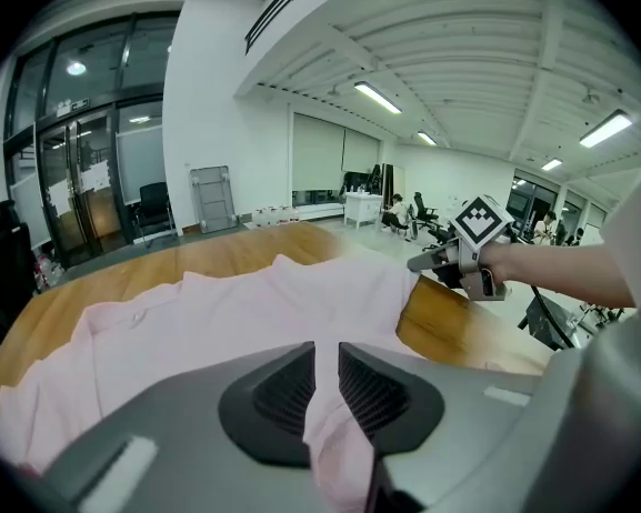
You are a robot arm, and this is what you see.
Question: Is the gap between the camera and the point at 334,247 smaller than 290 mm?
[1] No [2] Yes
Answer: [1]

Question: How far are the point at 419,146 and the point at 334,247 from each other?
[1] 6538 mm [2] 14237 mm [3] 31001 mm
Answer: [1]

Question: Which of the point at 194,136 and the point at 198,248 is the camera farther from?
[1] the point at 194,136 [2] the point at 198,248
Answer: [1]

Question: The point at 419,146: less than 2000 mm from camera?
[1] Yes [2] No
Answer: [2]

Question: Work out how far the point at 248,169 is from the camera's viewpoint.
[1] 2833 mm [2] 1477 mm [3] 770 mm [4] 401 mm
Answer: [1]

Question: How far is the point at 198,248 away from the point at 194,136?
[1] 3098 mm [2] 12614 mm [3] 7900 mm [4] 4947 mm
Answer: [1]

Question: Looking at this photo, what's the depth of the point at 262,321?
[1] 190 mm [2] 352 mm
Answer: [1]

Question: Between the point at 248,169 and the point at 262,321, how far is it?
[1] 3409 mm [2] 1728 mm [3] 2427 mm
Answer: [1]

